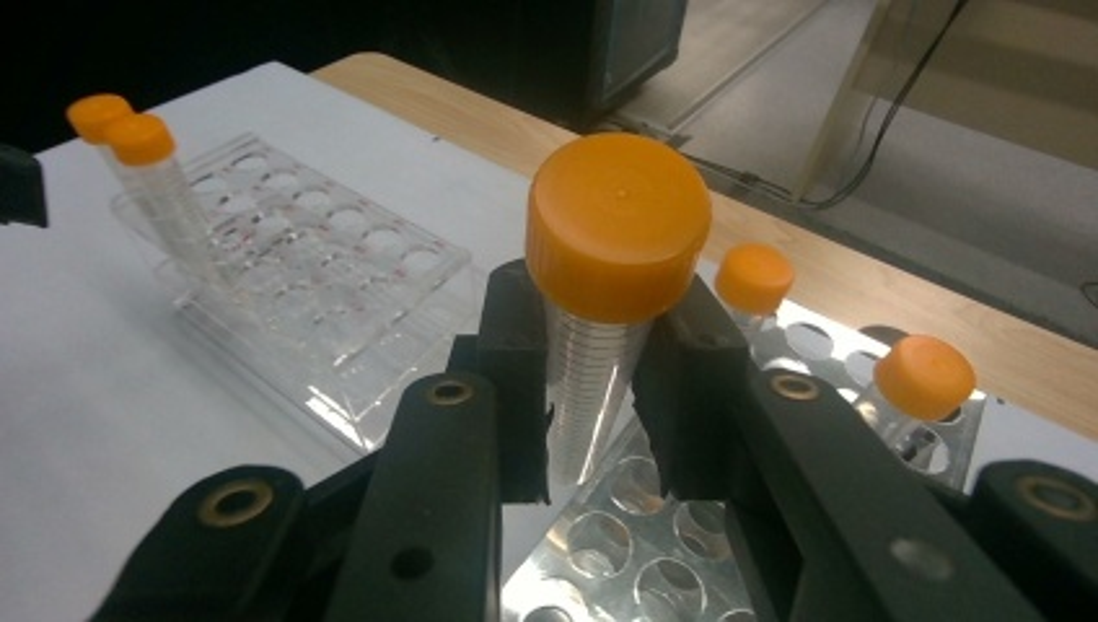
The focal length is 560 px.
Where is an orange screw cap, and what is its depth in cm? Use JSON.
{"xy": [138, 136], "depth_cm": 21.0}
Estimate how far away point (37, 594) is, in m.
0.21
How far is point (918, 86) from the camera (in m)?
1.20
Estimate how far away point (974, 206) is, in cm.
161.8
